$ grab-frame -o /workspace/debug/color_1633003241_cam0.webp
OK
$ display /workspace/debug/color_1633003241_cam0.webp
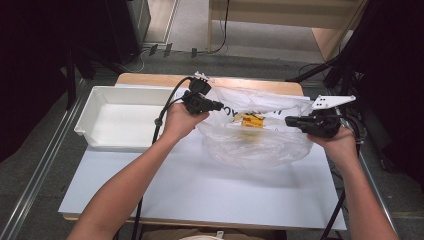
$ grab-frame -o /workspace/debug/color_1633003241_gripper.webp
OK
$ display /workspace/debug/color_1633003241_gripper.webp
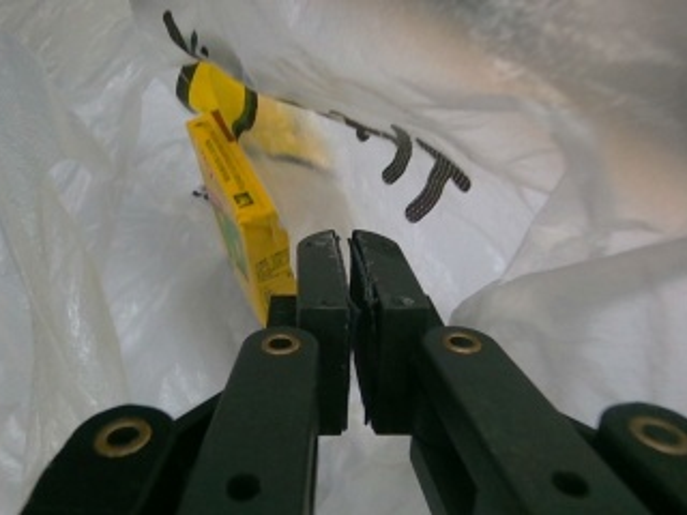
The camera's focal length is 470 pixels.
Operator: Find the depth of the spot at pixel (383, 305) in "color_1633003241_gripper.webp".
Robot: ~79 millimeters.
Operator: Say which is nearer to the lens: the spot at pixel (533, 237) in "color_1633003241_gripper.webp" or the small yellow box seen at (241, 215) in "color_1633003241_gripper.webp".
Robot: The small yellow box seen at (241, 215) in "color_1633003241_gripper.webp".
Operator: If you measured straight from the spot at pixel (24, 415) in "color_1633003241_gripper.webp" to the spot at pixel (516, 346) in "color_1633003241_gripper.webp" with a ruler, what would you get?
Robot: ~257 millimeters.
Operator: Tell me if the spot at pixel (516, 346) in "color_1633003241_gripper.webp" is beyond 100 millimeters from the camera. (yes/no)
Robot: Yes.
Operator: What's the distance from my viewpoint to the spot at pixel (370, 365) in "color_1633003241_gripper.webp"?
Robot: ~84 millimeters.
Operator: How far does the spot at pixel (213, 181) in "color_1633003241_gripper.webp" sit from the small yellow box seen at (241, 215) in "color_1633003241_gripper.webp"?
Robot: ~29 millimeters.
